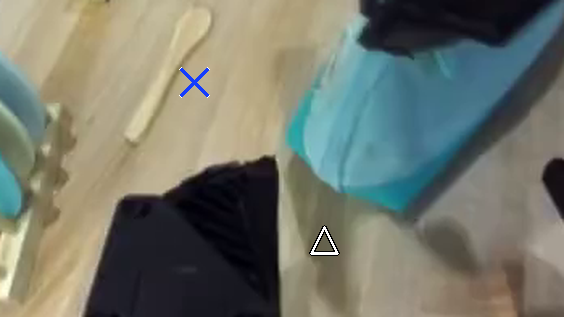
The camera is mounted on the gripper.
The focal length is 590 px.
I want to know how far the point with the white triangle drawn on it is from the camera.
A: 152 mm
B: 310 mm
B
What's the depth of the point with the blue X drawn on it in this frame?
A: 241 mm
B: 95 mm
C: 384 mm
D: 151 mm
C
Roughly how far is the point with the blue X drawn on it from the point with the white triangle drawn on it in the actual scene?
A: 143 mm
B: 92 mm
A
